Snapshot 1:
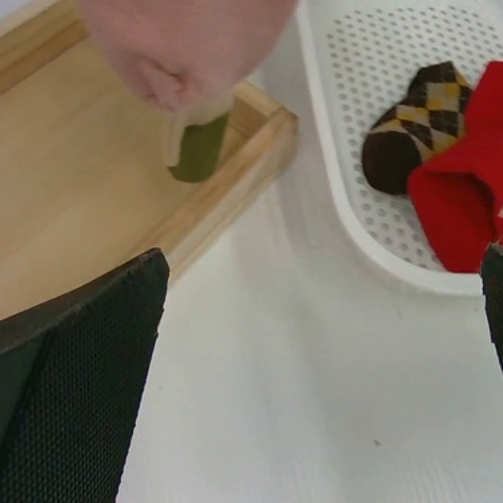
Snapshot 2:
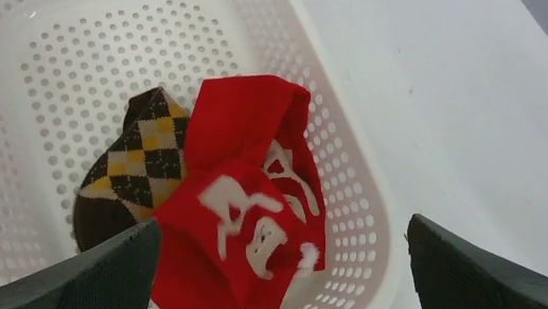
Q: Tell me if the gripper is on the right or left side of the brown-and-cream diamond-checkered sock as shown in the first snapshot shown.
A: left
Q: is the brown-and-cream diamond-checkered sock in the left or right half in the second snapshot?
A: left
